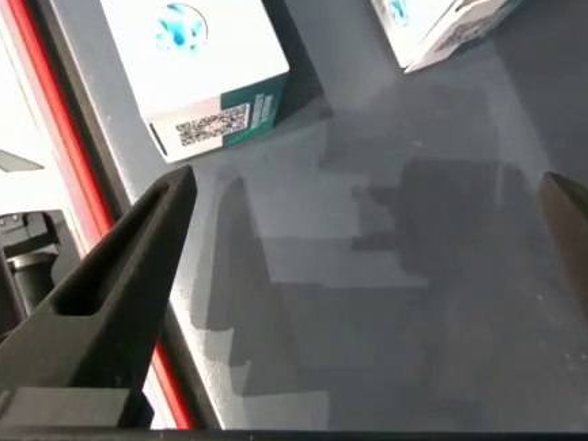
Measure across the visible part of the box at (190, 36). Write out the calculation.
Actual size ~ 3.8 cm
Endpoints: (123, 61), (265, 10)
Size in pixels = sqrt((265 - 123)**2 + (61 - 10)**2) = 151 px
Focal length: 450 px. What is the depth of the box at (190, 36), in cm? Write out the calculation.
Depth = focal length * actual size / size in pixels = 450 * 3.8 / 151 = 11.3 cm
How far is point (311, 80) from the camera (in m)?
0.173
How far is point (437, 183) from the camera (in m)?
0.178
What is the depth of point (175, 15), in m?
0.113
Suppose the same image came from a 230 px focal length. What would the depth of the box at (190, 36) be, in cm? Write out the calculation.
Depth = focal length * actual size / size in pixels = 230 * 3.8 / 151 = 5.8 cm
